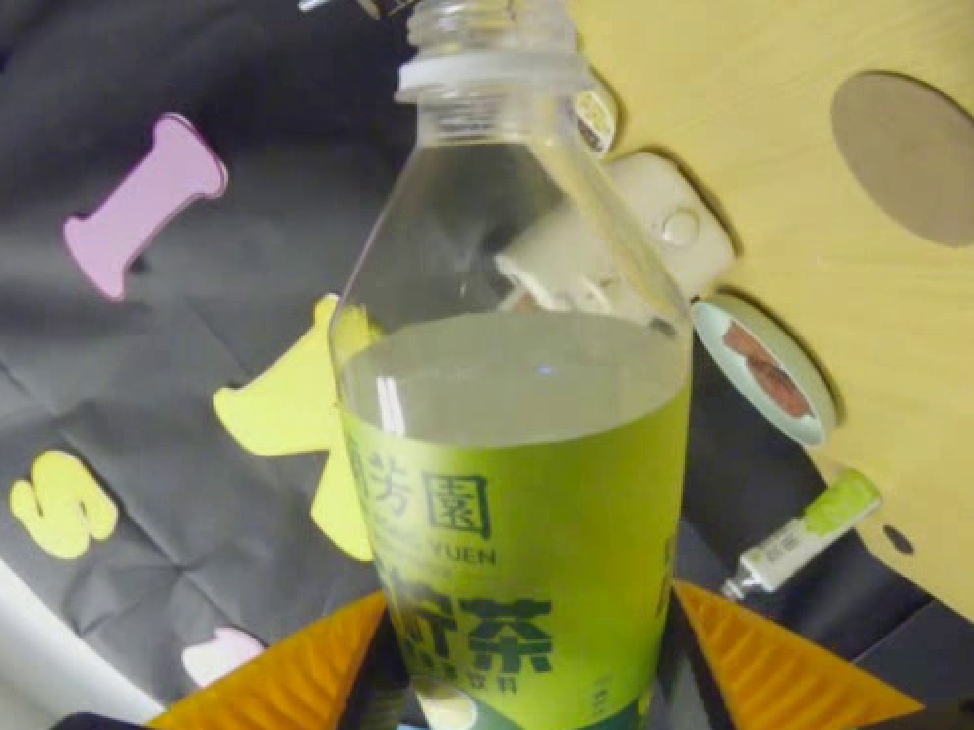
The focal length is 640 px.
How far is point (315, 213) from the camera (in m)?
0.79
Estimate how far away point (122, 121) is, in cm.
75.1
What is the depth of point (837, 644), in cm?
81.0
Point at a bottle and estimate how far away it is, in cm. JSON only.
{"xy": [512, 380], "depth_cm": 8.8}
